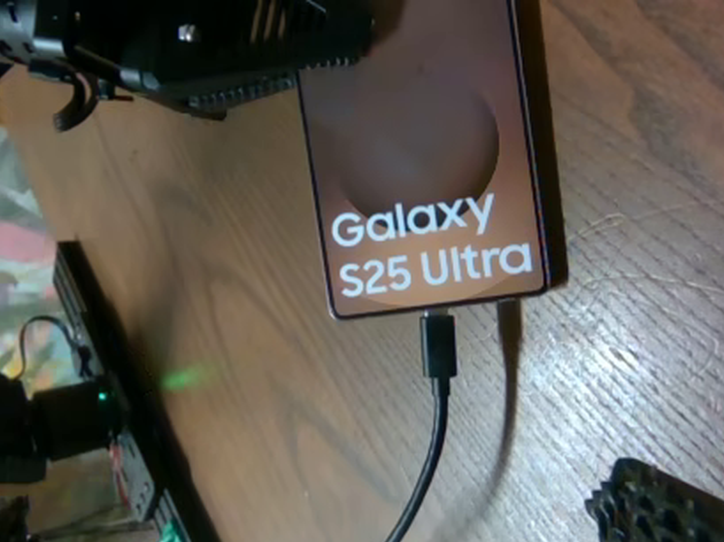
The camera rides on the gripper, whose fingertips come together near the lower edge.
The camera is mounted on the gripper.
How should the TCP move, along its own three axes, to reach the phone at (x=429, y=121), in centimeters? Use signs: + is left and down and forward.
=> (-4.7, -5.0, 13.9)
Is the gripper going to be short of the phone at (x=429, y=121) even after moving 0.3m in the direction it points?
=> no
